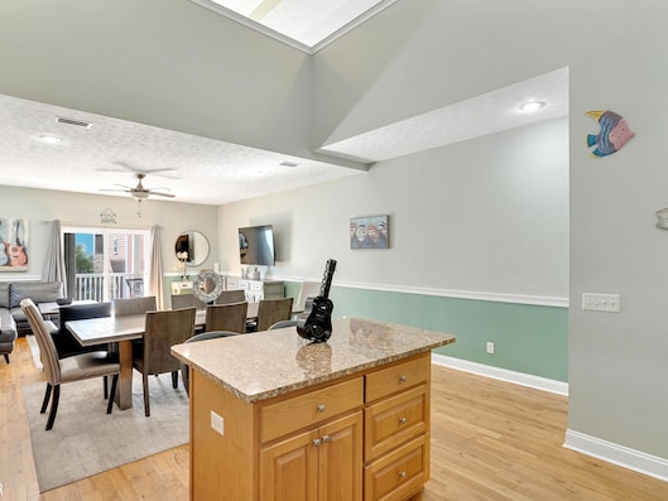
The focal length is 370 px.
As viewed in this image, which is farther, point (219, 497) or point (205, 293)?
point (205, 293)

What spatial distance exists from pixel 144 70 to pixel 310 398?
326cm

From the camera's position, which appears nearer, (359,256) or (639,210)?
(639,210)

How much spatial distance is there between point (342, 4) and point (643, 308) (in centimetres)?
423

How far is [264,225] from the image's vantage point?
285 inches

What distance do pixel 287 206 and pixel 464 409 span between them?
14.9ft

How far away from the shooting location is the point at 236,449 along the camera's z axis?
145 cm

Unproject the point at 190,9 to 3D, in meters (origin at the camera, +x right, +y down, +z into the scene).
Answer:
(-1.38, -2.30, 3.46)

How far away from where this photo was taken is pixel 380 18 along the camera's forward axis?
3.81 meters

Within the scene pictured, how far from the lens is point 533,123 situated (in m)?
3.72

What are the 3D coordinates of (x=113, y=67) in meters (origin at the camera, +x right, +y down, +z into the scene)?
(-1.91, -1.58, 3.10)

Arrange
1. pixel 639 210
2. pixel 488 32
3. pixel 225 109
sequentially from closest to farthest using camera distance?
pixel 639 210 < pixel 488 32 < pixel 225 109

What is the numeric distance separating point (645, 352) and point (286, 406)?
2338 millimetres

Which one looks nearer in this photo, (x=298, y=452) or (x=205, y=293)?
(x=298, y=452)

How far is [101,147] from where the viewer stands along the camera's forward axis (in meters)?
3.97

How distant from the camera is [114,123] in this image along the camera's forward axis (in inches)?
129

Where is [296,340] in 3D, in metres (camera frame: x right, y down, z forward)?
(-0.22, 0.51, 2.11)

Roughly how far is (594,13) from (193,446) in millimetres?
3607

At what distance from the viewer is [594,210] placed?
8.59 ft

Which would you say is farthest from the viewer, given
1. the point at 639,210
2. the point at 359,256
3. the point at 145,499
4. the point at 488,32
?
the point at 359,256

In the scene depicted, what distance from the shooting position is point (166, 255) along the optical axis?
8.04m

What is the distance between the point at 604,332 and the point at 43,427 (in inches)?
164

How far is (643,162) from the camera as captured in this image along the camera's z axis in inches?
95.8
